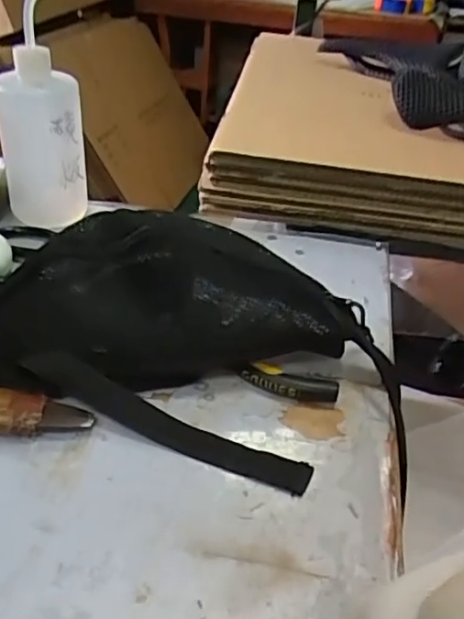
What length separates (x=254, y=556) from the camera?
31.8 centimetres

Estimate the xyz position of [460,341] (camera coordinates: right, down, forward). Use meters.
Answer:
(0.392, 0.057, 1.044)

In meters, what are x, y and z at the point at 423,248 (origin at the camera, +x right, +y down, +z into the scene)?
(0.215, -0.068, 0.694)

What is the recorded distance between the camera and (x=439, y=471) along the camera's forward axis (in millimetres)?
883

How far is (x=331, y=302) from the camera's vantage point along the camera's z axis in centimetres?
43.5

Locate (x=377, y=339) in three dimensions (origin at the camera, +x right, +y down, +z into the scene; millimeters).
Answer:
(119, 26, 496)

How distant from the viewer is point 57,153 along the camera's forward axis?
1.901 ft

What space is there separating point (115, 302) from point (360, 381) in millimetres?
192

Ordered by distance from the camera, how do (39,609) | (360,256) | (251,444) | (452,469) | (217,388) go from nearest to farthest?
(39,609) < (251,444) < (217,388) < (360,256) < (452,469)

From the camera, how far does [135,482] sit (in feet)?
1.17

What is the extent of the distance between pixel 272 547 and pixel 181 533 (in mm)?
52

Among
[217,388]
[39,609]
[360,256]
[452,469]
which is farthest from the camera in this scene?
[452,469]

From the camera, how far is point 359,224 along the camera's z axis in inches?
25.36

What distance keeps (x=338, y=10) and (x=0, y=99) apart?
183.9 cm

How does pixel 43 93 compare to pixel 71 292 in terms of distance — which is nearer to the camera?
pixel 71 292

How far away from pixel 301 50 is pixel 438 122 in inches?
16.77

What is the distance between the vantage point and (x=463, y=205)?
622 millimetres

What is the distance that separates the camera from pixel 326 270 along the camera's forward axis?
595 mm

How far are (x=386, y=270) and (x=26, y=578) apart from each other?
0.43 meters

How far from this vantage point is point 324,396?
0.42 meters

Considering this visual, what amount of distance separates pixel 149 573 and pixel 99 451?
94mm

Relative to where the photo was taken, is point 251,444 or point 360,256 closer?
point 251,444

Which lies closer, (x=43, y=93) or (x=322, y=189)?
(x=43, y=93)
